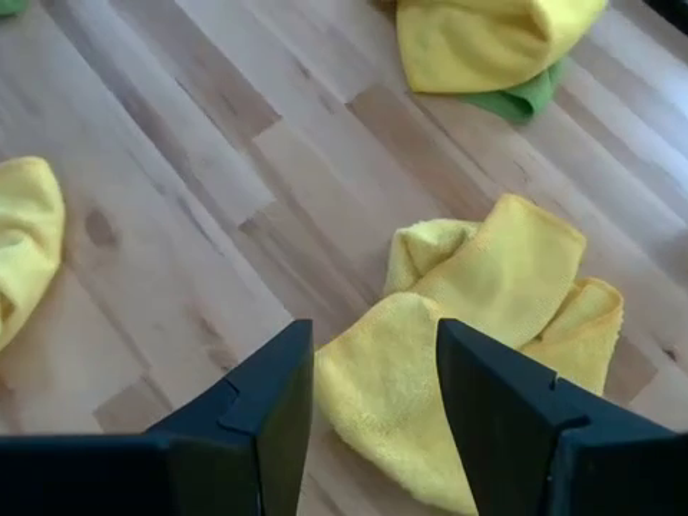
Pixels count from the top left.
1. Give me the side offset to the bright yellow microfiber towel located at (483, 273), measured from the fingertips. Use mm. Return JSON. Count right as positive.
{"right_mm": 80}
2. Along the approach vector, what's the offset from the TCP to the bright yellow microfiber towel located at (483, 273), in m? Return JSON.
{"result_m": 0.176}
